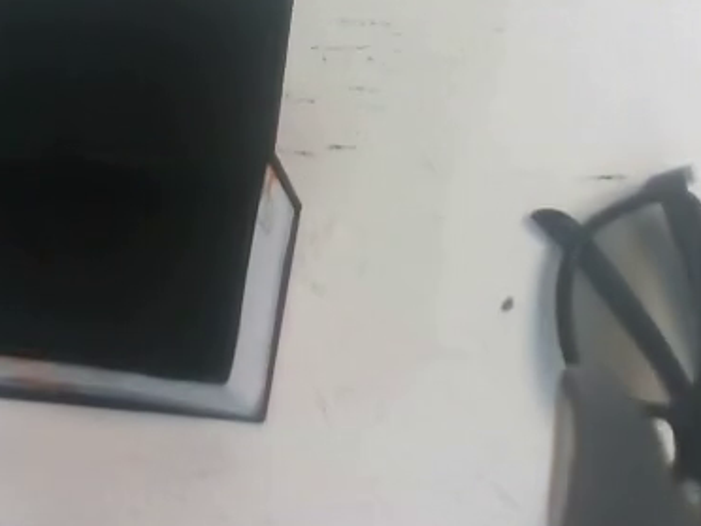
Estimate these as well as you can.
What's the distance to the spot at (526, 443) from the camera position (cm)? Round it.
30cm
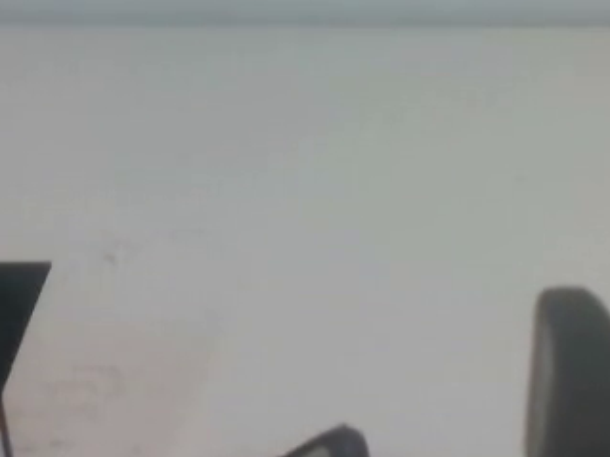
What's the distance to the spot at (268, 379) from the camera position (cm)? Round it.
44cm
